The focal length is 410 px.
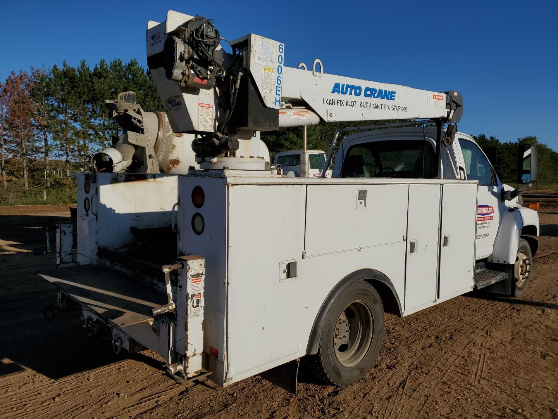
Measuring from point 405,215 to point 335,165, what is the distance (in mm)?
2465

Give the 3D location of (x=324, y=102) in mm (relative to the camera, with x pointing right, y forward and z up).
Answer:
(458, 4098, 1068)

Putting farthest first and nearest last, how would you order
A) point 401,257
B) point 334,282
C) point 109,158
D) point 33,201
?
1. point 33,201
2. point 109,158
3. point 401,257
4. point 334,282

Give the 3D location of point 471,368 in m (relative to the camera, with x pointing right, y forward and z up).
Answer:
(1.88, 4.01, -1.55)

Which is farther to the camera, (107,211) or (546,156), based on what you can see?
(546,156)

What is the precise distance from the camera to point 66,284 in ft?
11.7

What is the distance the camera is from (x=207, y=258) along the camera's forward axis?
2.67 m

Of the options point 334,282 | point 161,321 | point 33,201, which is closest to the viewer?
point 161,321

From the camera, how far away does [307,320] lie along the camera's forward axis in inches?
119

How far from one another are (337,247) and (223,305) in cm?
110

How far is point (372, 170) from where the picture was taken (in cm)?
579

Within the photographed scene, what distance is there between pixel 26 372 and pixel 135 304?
169 centimetres

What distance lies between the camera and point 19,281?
6.92 metres

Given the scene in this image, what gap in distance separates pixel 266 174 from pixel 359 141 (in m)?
3.12

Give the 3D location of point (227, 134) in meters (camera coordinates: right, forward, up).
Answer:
(-0.42, 3.37, 0.61)

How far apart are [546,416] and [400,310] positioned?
4.39ft

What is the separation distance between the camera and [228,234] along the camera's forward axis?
8.26 feet

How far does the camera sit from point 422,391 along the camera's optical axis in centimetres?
355

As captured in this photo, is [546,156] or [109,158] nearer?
[109,158]

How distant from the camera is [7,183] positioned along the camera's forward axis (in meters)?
23.9

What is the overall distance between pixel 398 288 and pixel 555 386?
5.27 feet

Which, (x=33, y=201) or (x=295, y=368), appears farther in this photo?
(x=33, y=201)

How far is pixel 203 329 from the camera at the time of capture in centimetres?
265
